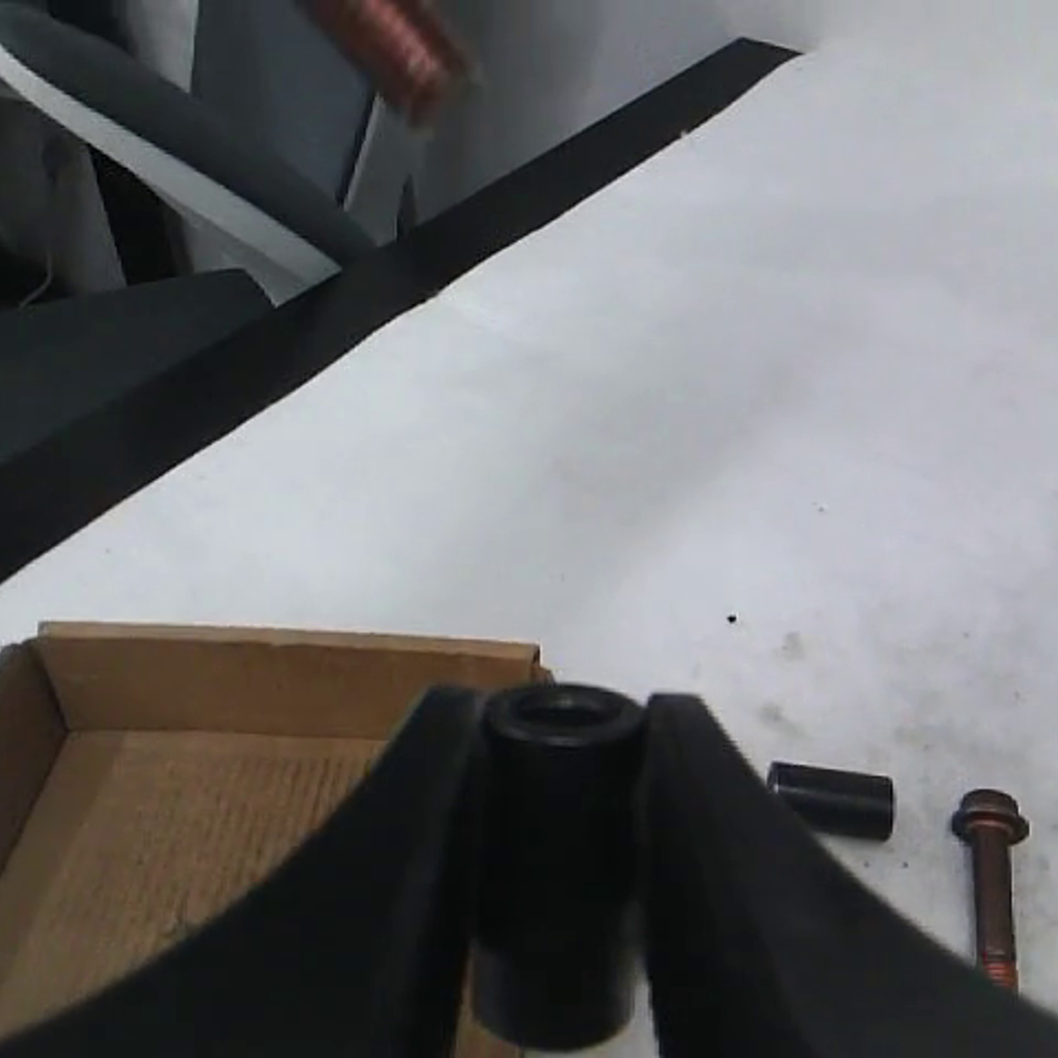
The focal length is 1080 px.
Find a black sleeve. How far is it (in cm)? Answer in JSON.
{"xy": [558, 884], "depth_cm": 10.6}
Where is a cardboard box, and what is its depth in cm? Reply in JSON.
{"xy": [175, 686], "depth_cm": 31.7}
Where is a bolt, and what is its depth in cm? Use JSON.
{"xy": [988, 871], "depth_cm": 28.6}
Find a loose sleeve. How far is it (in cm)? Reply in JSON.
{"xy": [832, 796], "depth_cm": 30.1}
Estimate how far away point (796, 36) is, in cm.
71.6
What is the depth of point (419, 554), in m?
0.387
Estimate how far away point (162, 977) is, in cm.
6.6
